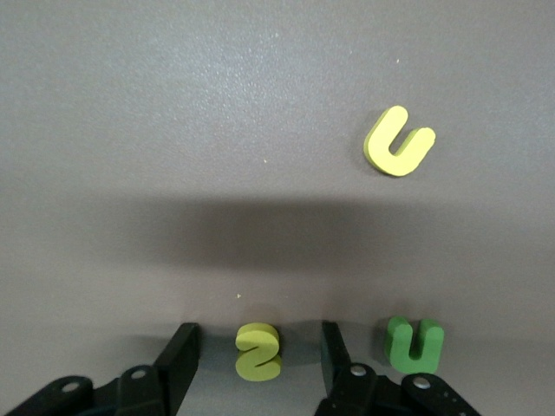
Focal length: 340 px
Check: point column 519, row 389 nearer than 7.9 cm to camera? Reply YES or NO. NO
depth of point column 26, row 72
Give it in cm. 12.9 cm
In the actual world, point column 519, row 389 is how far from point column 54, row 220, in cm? 22.7 cm
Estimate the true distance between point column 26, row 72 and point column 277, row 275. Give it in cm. 12.8 cm
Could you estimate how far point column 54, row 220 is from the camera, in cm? 13.9 cm
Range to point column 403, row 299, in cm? 15.2 cm
